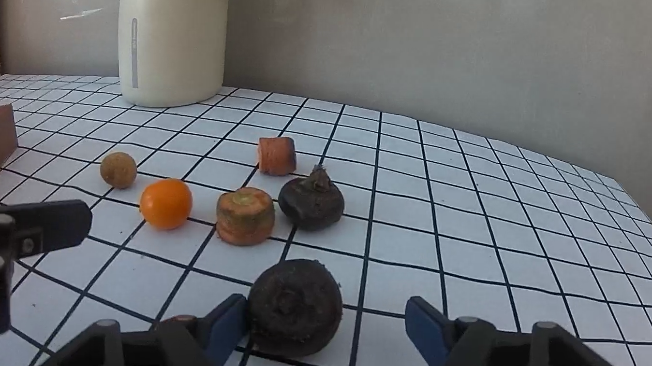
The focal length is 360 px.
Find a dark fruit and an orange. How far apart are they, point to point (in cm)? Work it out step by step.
Dark fruit: pixel (295, 302), depth ≈ 14.2 cm
Orange: pixel (167, 200), depth ≈ 19.5 cm
Offset in the image plane ≈ 9.2 cm
Depth offset = 19.5 - 14.2 = 5.3 cm
Straight-line distance = √(offset in the image plane² + depth offset²) = √(9.2² + 5.3²) = 10.6 cm
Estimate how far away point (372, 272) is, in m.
0.206
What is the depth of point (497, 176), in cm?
34.3
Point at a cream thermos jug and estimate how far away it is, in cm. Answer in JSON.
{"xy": [172, 26], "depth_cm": 31.3}
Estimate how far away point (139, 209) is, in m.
0.219
